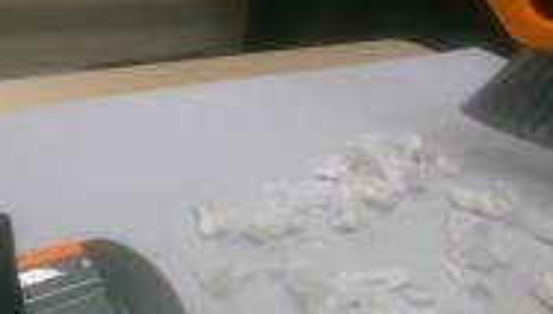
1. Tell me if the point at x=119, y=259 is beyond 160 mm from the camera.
Yep.
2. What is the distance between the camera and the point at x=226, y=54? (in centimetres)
196.4 cm.
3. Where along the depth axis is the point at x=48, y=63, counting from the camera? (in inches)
62.8 in.
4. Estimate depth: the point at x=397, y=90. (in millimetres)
573 mm.
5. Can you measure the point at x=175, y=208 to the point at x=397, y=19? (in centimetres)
122.1 cm.
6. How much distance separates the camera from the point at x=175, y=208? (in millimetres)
335 mm.
